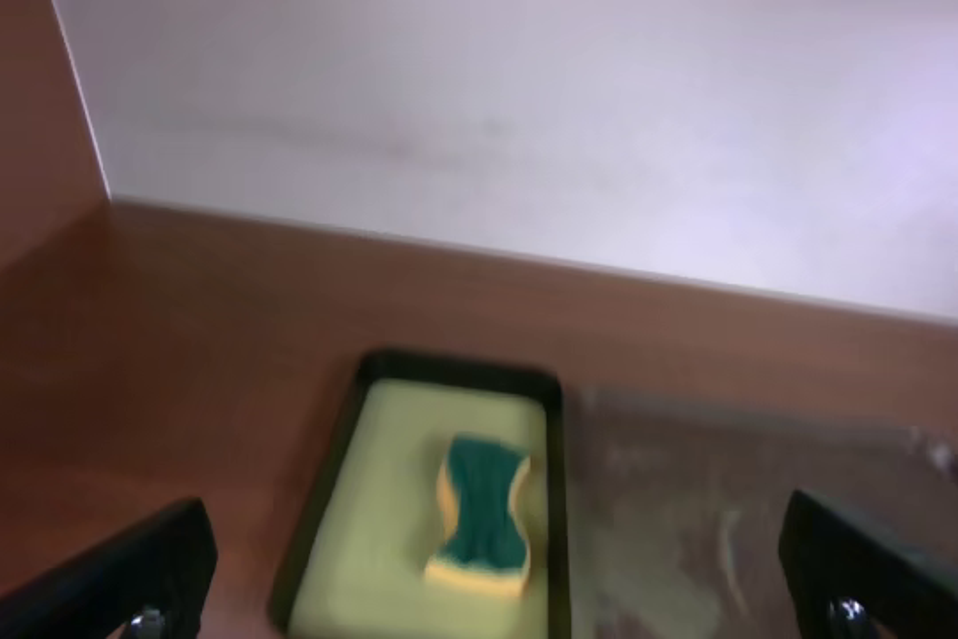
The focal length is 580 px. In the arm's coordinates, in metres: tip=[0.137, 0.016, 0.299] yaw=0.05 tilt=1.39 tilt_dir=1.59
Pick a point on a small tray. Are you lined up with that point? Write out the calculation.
Small tray: pixel (352, 591)
Where the gripper would land, going straight down: below the picture
Offset right in the picture ≈ -0.058 m
Offset up in the picture ≈ 0.149 m
Picture right, in the arm's axes = (cos(yaw), sin(yaw)) = (cos(0.05), sin(0.05)) = (0.999, 0.050)
Picture up, in the arm's axes = (-sin(yaw), cos(yaw)) = (-0.050, 0.999)
Move = offset right · picture right + offset up · picture up = -0.058 · (0.999, 0.050) + 0.149 · (-0.050, 0.999) = (-0.065, 0.146) m
Target = tip + move = (0.137, 0.016) + (-0.065, 0.146) = (0.072, 0.162) m
Length of the move = √((-0.065)² + 0.146²) = 0.160 m
Lined up (within 0.02 m)? 0.160 ≥ 0.02, so no
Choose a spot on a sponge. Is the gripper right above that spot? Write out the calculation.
Sponge: pixel (478, 561)
Where the gripper would land, going straight down: below the picture
Offset right in the picture ≈ 0.025 m
Offset up in the picture ≈ 0.163 m
Picture right, in the arm's axes = (cos(yaw), sin(yaw)) = (cos(0.05), sin(0.05)) = (0.999, 0.050)
Picture up, in the arm's axes = (-sin(yaw), cos(yaw)) = (-0.050, 0.999)
Move = offset right · picture right + offset up · picture up = 0.025 · (0.999, 0.050) + 0.163 · (-0.050, 0.999) = (0.017, 0.164) m
Target = tip + move = (0.137, 0.016) + (0.017, 0.164) = (0.154, 0.180) m
Length of the move = √(0.017² + 0.164²) = 0.165 m
Lined up (within 0.02 m)? 0.165 ≥ 0.02, so no
